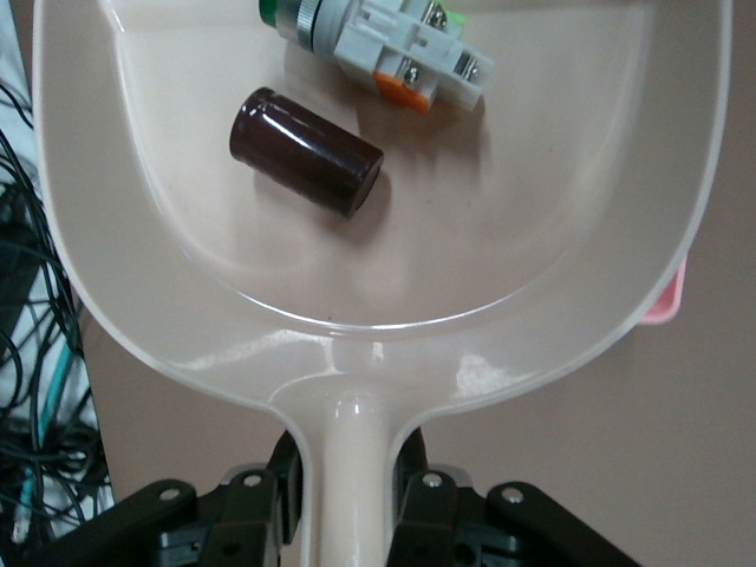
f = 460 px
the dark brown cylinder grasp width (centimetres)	3.3
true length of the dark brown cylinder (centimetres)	6.4
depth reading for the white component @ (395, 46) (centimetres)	18.9
